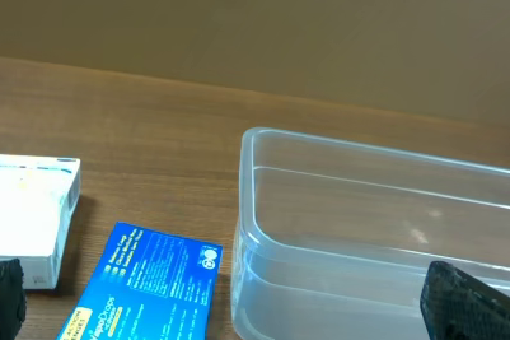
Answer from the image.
**Question:** In gripper-forward terms, how far away is the yellow label seen at <76, 325> from the tips? Tell me briefly.
**Answer:** 0.087 m from the fingertips.

**Question:** In gripper-forward terms, how far away is the blue box seen at <139, 318> from the tips? Tell me briefly.
**Answer:** 0.095 m from the fingertips.

**Question:** Which way should you move, and how far in each direction, so you point directly at the blue box seen at <139, 318>? Tell me briefly.
**Answer:** 0.050 m left and 0.127 m down, then it's aligned.

**Question:** From the wrist camera's point of view, how high or low is the yellow label seen at <76, 325> relative to the gripper's aim? Tell me briefly.
**Answer:** I'd say 0.122 m down.

**Question:** Which way is the yellow label seen at <76, 325> from the gripper, left or right? Tell me briefly.
**Answer:** Left, I think.

